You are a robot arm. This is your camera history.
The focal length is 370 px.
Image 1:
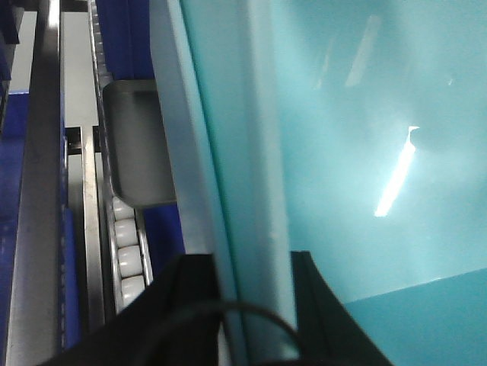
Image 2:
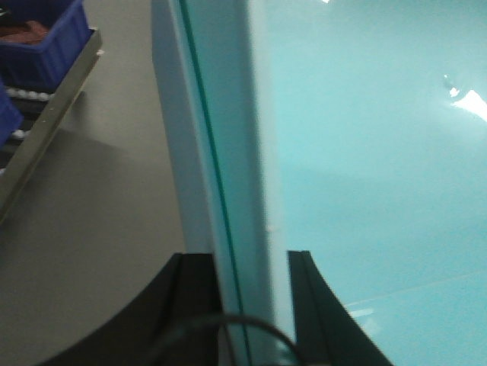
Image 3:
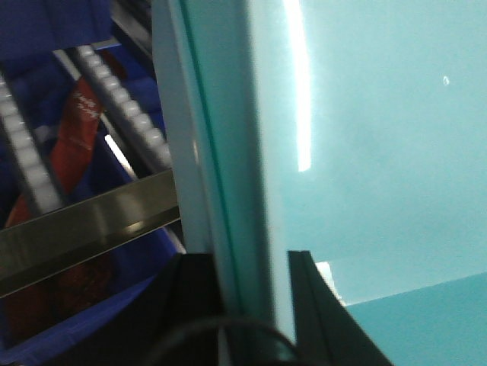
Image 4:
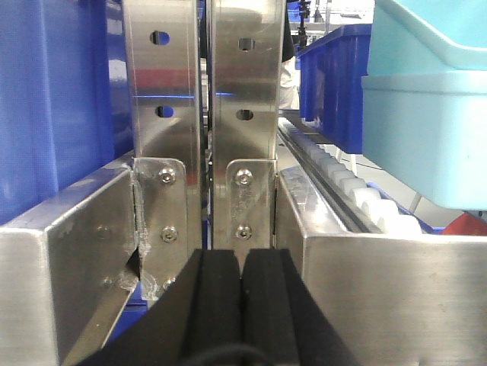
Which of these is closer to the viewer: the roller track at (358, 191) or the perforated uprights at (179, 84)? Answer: perforated uprights
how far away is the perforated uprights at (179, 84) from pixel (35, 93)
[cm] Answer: 8.6
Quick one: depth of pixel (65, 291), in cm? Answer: 18.2
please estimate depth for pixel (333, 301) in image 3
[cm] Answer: 8.1
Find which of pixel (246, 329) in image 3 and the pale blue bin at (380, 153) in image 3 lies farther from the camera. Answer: pale blue bin at (380, 153) in image 3
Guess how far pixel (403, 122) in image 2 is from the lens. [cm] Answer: 20.9
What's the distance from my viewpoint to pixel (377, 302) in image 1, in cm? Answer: 21.6
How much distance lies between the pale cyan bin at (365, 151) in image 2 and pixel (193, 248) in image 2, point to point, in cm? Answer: 11.0
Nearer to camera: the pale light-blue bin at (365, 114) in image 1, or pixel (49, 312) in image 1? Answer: pale light-blue bin at (365, 114) in image 1
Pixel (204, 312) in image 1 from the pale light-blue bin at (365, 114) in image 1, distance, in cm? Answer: 16.9
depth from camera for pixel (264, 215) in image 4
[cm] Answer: 28.8
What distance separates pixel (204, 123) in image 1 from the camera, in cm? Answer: 11.0
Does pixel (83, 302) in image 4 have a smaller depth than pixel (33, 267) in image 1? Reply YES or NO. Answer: YES
